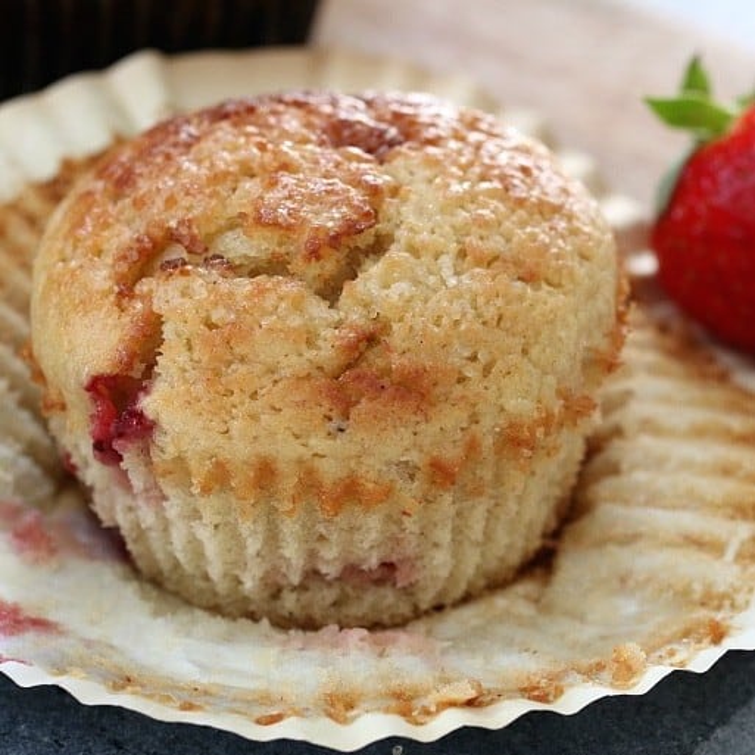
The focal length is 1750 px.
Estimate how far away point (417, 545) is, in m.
0.20
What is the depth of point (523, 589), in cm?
20.6
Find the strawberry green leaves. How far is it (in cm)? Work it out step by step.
Position in the image: (695, 106)
Edge pixels: (646, 97), (727, 130)
Size in pixels = sqrt((727 - 646)**2 + (130 - 97)**2) = 87 px
Physical size ~ 1.2 cm
Distance from the camera = focal length * physical size / size in pixels = 1750 * 1.2 / 87 = 24.1 cm
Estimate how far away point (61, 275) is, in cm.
19.9
